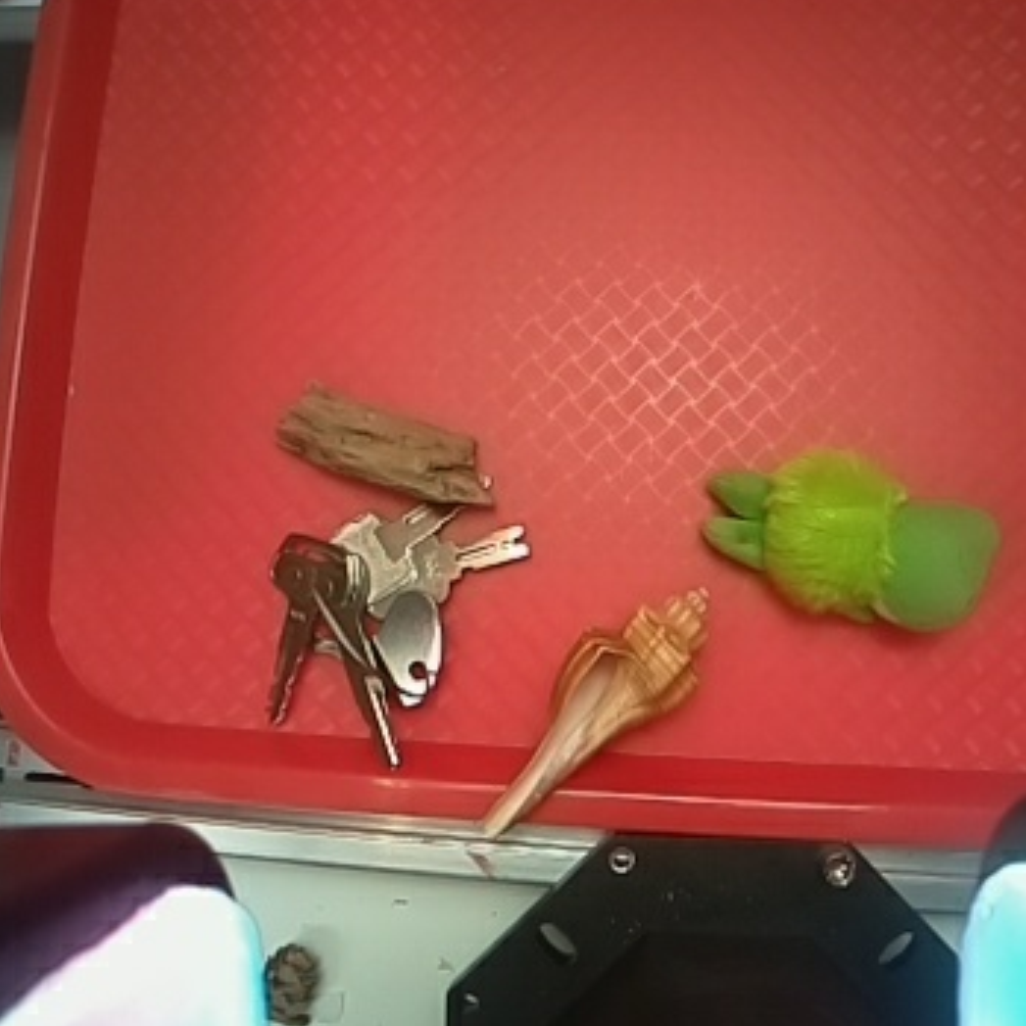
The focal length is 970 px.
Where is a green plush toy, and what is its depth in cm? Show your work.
Pixel: (833, 527)
Opposite edges: (711, 479), (977, 598)
Span in pixels = √((977 − 711)² + (598 − 479)²) = 291 px
Real span ≈ 8.1 cm
Depth = focal length × real span ÷ span in pixels = 970 × 8.1 ÷ 291 = 27.0 cm
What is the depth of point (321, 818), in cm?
28.8
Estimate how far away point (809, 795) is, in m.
0.265
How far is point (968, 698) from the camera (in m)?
0.279
